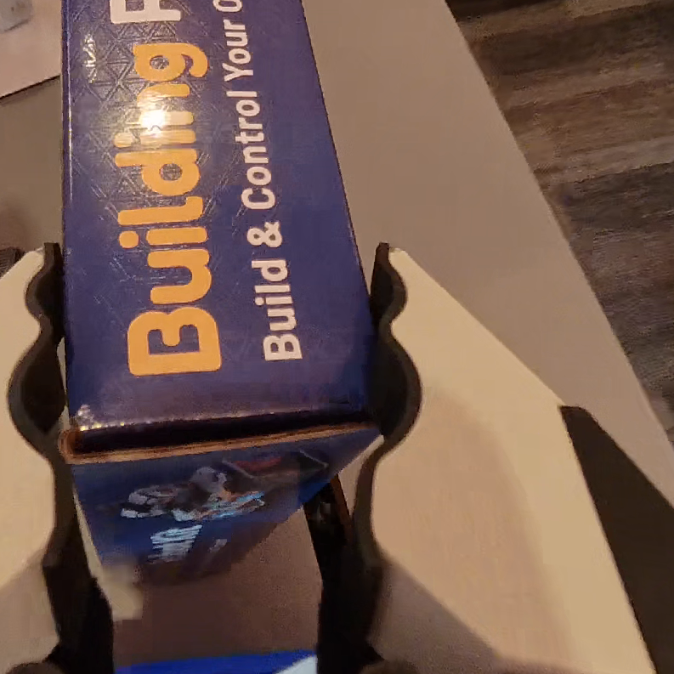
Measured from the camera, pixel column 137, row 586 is 308 mm away.
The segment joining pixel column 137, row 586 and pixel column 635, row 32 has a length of 2087 mm.
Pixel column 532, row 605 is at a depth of 72 mm.
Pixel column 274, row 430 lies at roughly 118 mm from the camera.
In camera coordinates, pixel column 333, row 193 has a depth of 135 mm.
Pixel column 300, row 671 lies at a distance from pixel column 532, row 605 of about 153 mm.
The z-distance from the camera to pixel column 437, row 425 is 92 mm.
